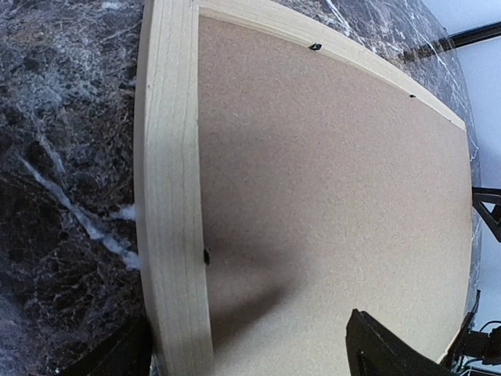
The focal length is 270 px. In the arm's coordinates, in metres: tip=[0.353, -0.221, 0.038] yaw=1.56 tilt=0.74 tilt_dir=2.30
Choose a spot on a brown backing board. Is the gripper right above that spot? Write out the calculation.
Brown backing board: pixel (337, 184)
Where the gripper would land: (229, 318)
Gap right in the image ≈ 0.070 m
Gap up in the image ≈ 0.059 m
Image right, in the arm's axes = (cos(yaw), sin(yaw)) = (cos(1.56), sin(1.56)) = (0.011, 1.000)
Image up, in the arm's axes = (-sin(yaw), cos(yaw)) = (-1.000, 0.011)
Move = gap right × image right + gap up × image up = 0.070 × (0.011, 1.000) + 0.059 × (-1.000, 0.011) = (-0.058, 0.071) m
Goal = tip + move = (0.353, -0.221) + (-0.058, 0.071) = (0.295, -0.150) m
Length of the move = √((-0.058)² + 0.071²) = 0.092 m
Lined up (within 0.02 m)? 0.092 ≥ 0.02, so no
